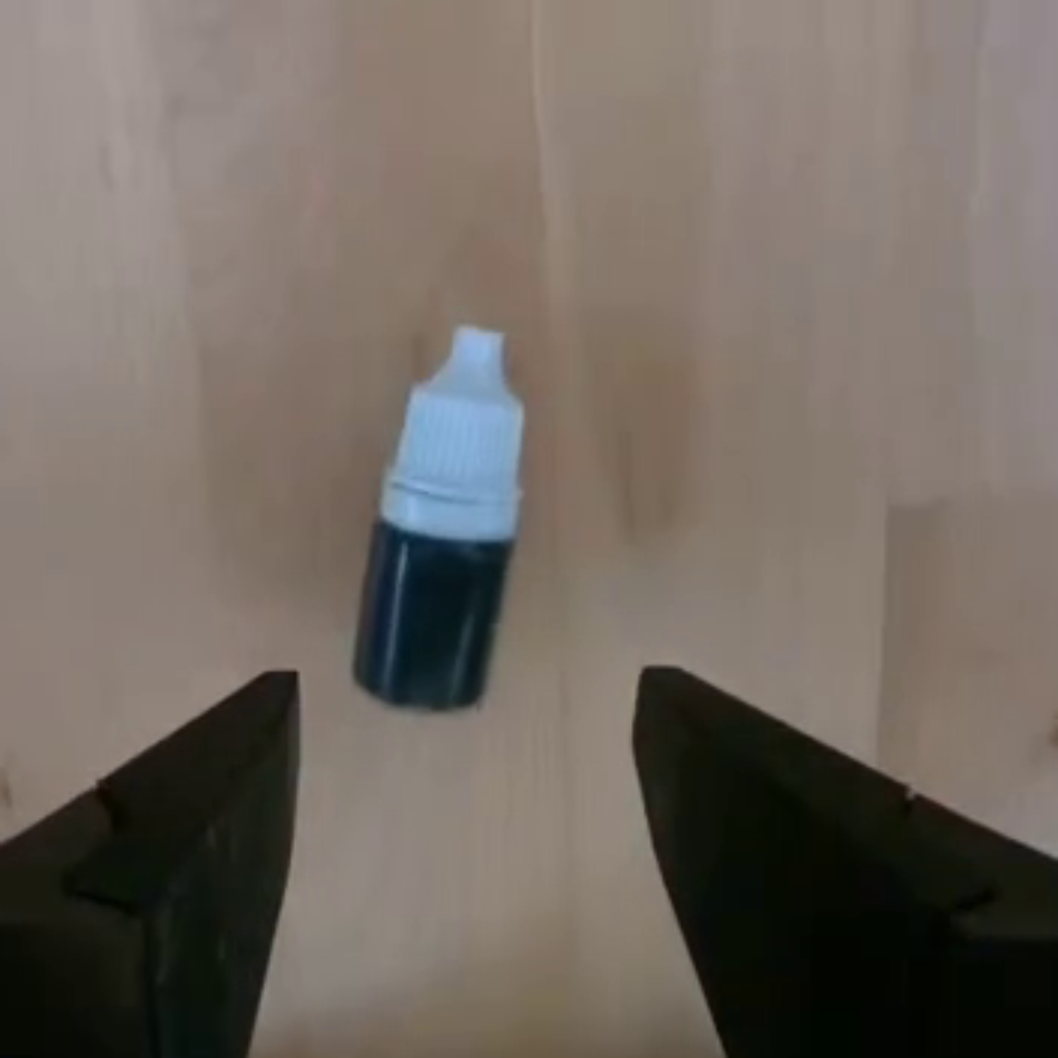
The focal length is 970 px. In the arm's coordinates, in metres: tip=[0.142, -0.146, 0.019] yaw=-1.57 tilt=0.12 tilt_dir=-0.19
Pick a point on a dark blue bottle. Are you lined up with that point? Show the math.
Dark blue bottle: pixel (442, 552)
Spot straight below the gripper: (466, 672)
Offset right in the picture ~ -0.003 m
Offset up in the picture ~ 0.016 m
Picture right, in the arm's axes = (cos(yaw), sin(yaw)) = (cos(-1.57), sin(-1.57)) = (0.001, -1.000)
Picture up, in the arm's axes = (-sin(yaw), cos(yaw)) = (1.000, 0.001)
Move = offset right * picture right + offset up * picture up = -0.003 * (0.001, -1.000) + 0.016 * (1.000, 0.001) = (0.016, 0.003) m
Target = tip + move = (0.142, -0.146) + (0.016, 0.003) = (0.158, -0.143) m
Length of the move = sqrt(0.016**2 + 0.003**2) = 0.016 m
Lined up (within 0.02 m)? 0.016 < 0.02, so yes
